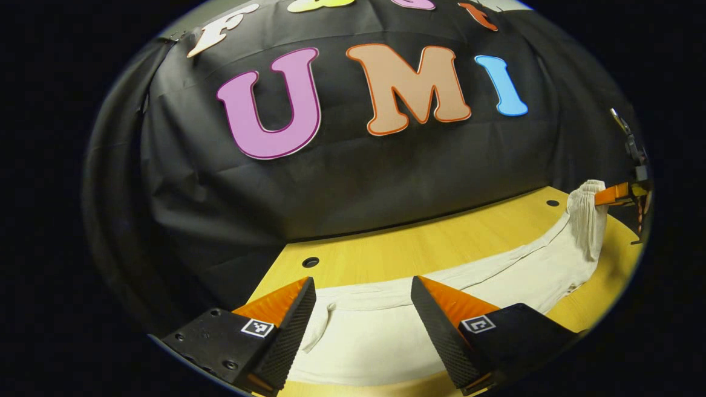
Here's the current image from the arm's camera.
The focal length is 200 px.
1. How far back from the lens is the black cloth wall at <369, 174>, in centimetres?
roughly 49.3 centimetres
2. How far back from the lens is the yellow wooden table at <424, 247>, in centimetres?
roughly 44.8 centimetres
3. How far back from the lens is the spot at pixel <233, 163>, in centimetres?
roughly 45.9 centimetres
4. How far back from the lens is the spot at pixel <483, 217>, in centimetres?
roughly 48.5 centimetres
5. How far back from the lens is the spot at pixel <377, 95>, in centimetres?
roughly 39.9 centimetres
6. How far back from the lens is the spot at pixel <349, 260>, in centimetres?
roughly 48.5 centimetres
